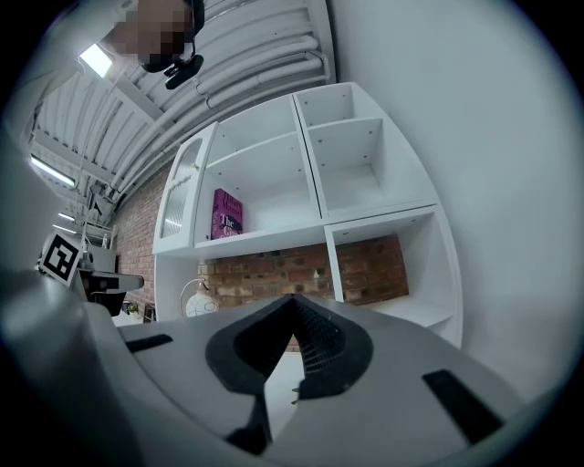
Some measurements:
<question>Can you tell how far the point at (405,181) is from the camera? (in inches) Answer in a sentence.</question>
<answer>The range from the camera to the point at (405,181) is 13.2 inches.</answer>
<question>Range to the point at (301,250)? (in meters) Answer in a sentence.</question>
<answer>The depth of the point at (301,250) is 0.620 meters.</answer>
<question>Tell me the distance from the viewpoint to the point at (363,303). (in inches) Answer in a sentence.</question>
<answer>Along the camera's viewing axis, the point at (363,303) is 19.6 inches out.</answer>
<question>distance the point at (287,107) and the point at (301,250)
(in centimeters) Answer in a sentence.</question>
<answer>A straight line from the point at (287,107) to the point at (301,250) would be 69.4 centimeters long.</answer>
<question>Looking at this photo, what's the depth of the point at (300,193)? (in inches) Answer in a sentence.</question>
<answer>The range from the camera to the point at (300,193) is 24.1 inches.</answer>
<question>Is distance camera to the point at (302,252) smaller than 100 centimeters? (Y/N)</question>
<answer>Y</answer>
